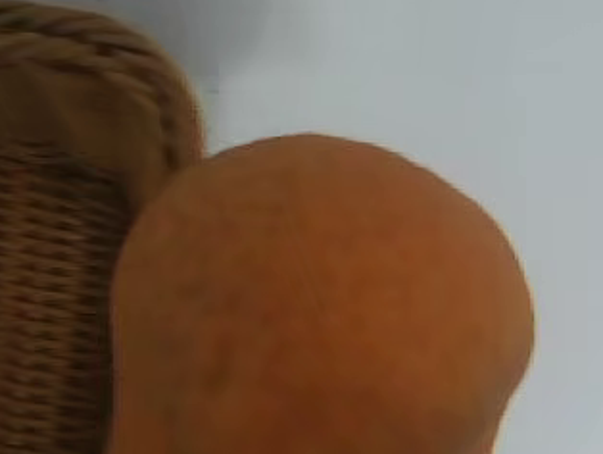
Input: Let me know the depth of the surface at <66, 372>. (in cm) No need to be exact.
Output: I'd estimate 32 cm.
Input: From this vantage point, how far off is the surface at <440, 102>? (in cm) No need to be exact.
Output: Roughly 33 cm.
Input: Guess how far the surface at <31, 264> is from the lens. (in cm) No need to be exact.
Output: 33 cm.
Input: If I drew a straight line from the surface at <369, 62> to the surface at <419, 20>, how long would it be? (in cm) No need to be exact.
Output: About 2 cm apart.
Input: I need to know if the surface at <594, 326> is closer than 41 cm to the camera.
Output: yep
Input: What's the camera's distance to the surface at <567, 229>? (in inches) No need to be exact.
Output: 13 in or so.
